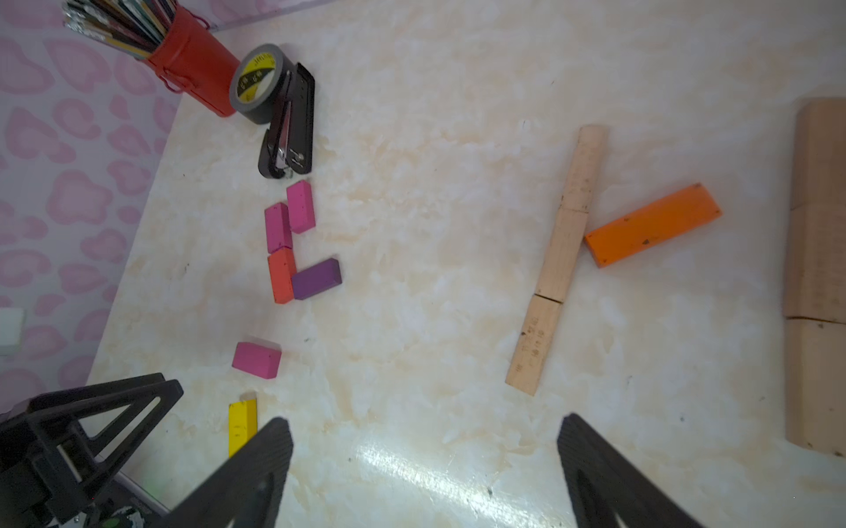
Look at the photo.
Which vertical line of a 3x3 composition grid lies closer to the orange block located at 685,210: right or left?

right

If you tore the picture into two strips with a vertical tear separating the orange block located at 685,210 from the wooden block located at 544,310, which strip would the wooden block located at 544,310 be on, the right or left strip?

left

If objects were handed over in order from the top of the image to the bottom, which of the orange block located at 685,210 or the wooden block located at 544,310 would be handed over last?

the wooden block

